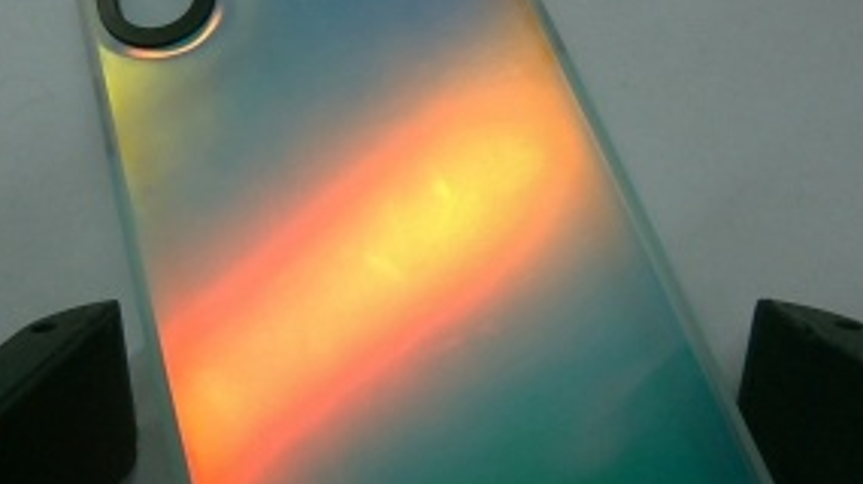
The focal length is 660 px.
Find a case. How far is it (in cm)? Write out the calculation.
Position in the image: (422, 316)
Edges: (166, 355), (647, 246)
Span in pixels = sqrt((647 - 166)**2 + (355 - 246)**2) = 493 px
Actual span ~ 7.7 cm
Depth = focal length * actual span / span in pixels = 660 * 7.7 / 493 = 10.3 cm
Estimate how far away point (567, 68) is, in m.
0.12
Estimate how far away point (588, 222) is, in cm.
10.9
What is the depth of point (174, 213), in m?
0.11
